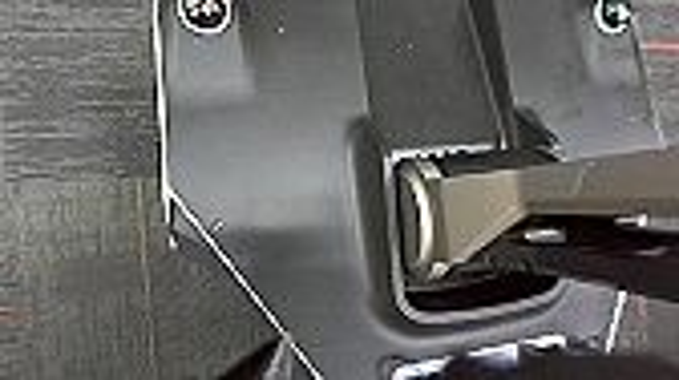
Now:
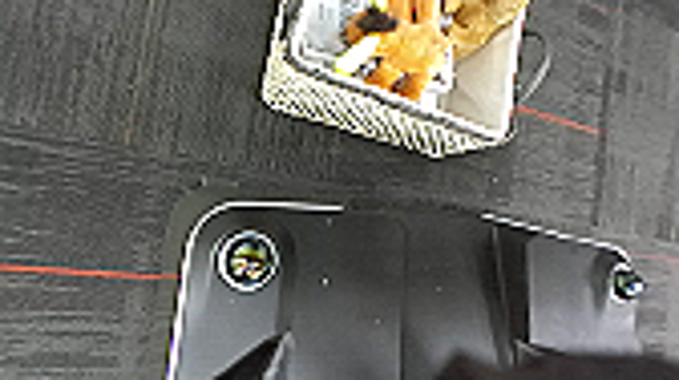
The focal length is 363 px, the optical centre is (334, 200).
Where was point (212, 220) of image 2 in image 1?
out of view
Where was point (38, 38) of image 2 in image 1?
out of view
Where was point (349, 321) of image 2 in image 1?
[311, 61]
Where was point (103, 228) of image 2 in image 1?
[122, 92]
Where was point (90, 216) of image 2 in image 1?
[110, 83]
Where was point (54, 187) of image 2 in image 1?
[76, 63]
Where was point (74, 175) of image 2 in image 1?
[89, 50]
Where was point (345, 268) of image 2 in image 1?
[299, 18]
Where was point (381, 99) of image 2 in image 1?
out of view
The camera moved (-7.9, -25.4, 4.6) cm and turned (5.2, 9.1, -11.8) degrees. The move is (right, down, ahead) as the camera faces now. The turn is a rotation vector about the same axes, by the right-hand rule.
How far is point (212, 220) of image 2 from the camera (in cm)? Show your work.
Same point in image 1: out of view, so can't triangulate
Estimated depth: about 33.0 cm
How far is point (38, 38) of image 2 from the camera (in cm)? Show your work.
Same point in image 1: out of view, so can't triangulate
Estimated depth: about 49.8 cm
